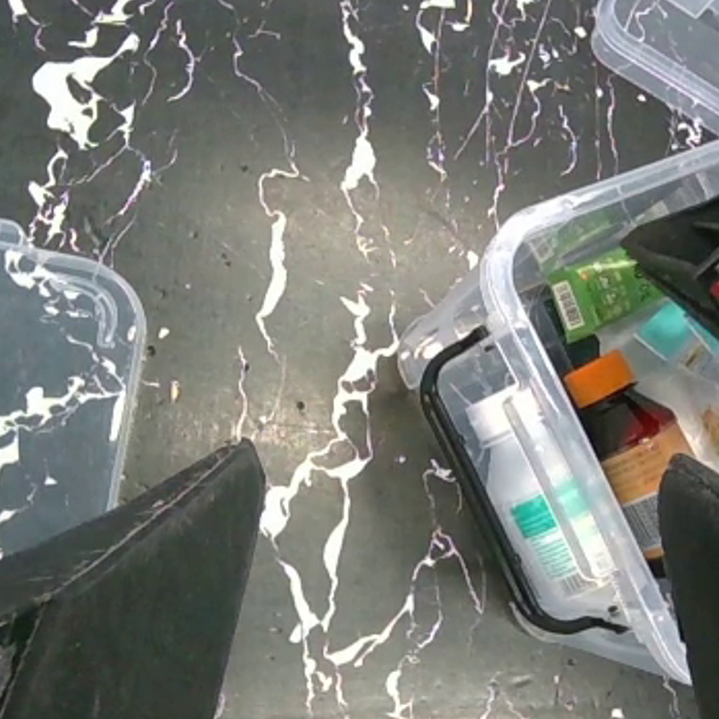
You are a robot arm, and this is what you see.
Input: Would pulling the orange cap @ (596, 382) to the left bring it closer to the centre of the photo?
Output: yes
Input: With pixel x increasing to the right, is the image centre's x minus the small white bottle @ (569, 569)'s x-coordinate positive or negative?
Output: negative
